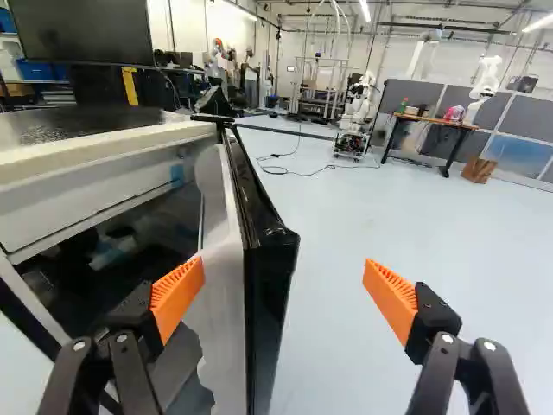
Point (166,28) has a depth from the camera of 4.8 meters.
The 3D distance between point (350,198) and point (162,159) comes to 1.9 meters.
Of point (432,335) and point (338,236), the one farther from the camera is point (338,236).
